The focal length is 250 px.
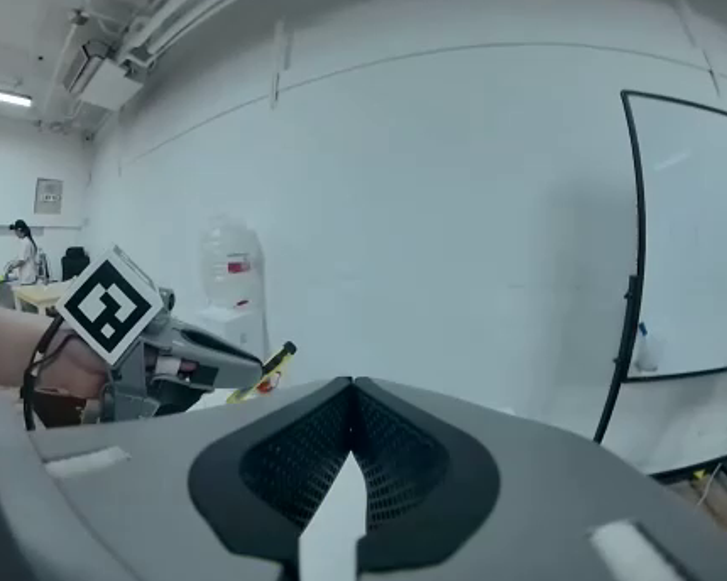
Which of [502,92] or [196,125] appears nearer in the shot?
[502,92]

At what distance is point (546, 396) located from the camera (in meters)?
0.915

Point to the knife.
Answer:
[273,362]

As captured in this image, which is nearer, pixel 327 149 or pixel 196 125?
pixel 327 149

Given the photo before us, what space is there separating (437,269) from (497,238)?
0.272 m

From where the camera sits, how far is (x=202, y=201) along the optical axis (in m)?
1.551

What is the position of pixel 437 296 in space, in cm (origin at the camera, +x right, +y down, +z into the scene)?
(30.4, 2.8, 104.2)

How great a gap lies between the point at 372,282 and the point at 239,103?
4.891ft

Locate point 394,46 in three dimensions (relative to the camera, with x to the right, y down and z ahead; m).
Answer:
(0.161, -1.192, 0.921)

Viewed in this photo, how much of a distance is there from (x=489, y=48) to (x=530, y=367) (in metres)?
1.396

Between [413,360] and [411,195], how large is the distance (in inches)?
28.40

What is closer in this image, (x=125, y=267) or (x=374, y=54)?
(x=125, y=267)

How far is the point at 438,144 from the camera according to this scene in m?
0.943

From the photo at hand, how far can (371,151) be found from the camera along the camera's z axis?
1057mm

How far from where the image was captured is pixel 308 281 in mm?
1275

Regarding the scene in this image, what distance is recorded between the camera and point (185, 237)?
5.481 ft

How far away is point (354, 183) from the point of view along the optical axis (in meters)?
1.111

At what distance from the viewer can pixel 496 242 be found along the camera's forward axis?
92.3cm
